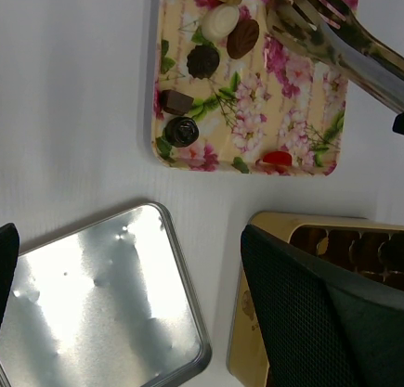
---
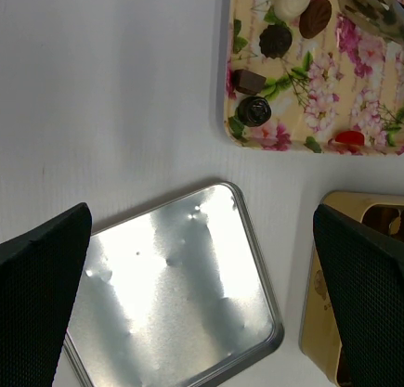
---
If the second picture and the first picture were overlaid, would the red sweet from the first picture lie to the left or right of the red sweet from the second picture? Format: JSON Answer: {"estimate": "left"}
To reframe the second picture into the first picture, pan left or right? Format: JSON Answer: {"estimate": "right"}
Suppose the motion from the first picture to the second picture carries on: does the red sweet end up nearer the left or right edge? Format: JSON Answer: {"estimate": "right"}
